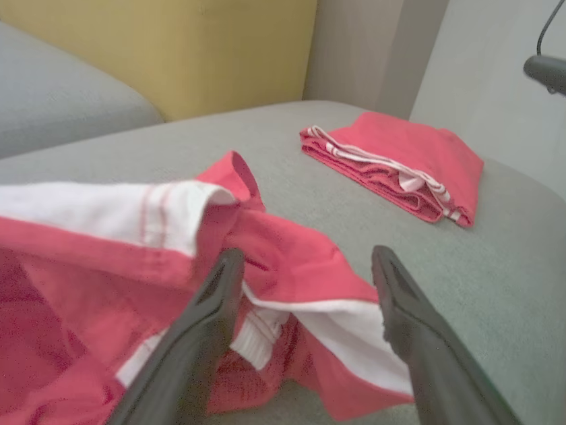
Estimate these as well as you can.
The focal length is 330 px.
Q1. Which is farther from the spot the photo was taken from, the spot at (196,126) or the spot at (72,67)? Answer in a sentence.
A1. The spot at (72,67) is the farther one.

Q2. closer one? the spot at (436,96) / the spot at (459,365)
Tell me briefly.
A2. The spot at (459,365), I think.

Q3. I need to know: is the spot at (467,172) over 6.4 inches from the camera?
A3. yes

